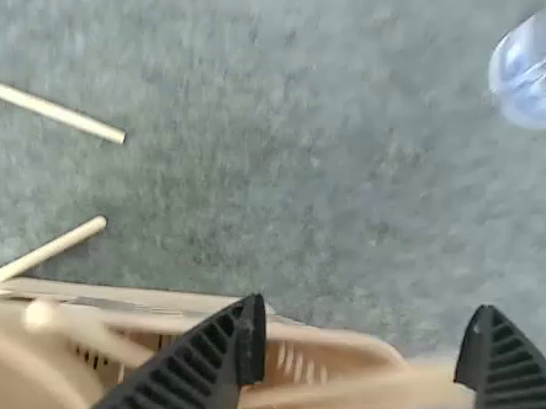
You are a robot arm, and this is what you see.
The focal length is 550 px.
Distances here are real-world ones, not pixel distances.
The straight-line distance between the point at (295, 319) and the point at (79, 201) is 0.126 m.
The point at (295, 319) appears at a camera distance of 0.297 m.
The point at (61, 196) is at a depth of 0.284 m.
